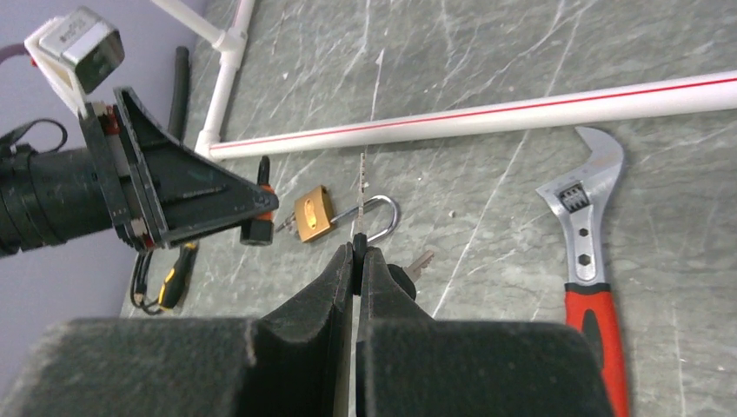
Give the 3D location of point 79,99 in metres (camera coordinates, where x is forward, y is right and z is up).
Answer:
(0.249, -0.197, 0.072)

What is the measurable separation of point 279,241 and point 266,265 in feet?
0.116

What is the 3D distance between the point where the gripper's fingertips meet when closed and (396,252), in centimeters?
23.5

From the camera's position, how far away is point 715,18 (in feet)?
0.909

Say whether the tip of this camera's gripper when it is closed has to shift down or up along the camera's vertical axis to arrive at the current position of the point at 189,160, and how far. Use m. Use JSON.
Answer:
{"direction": "up", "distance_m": 0.050}

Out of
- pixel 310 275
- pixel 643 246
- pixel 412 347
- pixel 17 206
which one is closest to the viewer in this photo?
pixel 412 347

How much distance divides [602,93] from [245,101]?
1.692 ft

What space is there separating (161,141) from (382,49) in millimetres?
308

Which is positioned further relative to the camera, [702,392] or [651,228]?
[651,228]

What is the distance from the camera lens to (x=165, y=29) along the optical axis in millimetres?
767

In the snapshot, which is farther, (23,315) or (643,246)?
(23,315)

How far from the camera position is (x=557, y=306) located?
0.287 meters

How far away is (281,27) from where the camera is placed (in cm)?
61.0

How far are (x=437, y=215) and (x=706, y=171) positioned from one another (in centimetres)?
20.2

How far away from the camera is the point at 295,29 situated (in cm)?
58.5

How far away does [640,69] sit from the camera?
0.972 feet

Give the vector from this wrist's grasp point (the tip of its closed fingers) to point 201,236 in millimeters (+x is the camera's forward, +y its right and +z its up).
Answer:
(144, -130, -5)

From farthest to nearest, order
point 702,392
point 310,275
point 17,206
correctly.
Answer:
point 310,275
point 702,392
point 17,206

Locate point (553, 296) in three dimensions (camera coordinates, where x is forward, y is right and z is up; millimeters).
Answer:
(290, 138, -70)

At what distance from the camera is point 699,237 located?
0.820ft

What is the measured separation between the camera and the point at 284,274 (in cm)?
46.3

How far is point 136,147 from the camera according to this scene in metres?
0.229

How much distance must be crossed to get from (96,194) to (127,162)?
1.01 inches

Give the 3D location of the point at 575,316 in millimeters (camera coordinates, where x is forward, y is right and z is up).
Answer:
(266, 143, -78)

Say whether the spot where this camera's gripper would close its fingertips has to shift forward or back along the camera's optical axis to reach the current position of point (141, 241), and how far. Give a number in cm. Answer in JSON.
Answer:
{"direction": "forward", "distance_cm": 9.0}

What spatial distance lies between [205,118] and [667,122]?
0.667 meters
